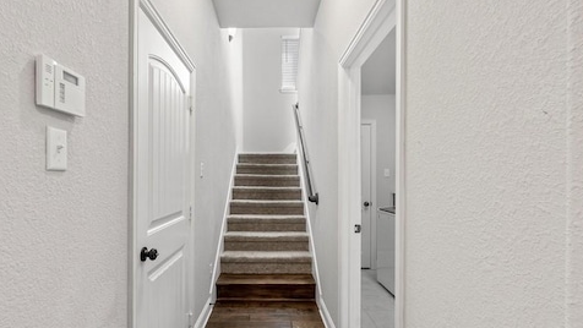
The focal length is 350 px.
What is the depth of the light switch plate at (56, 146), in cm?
84.6
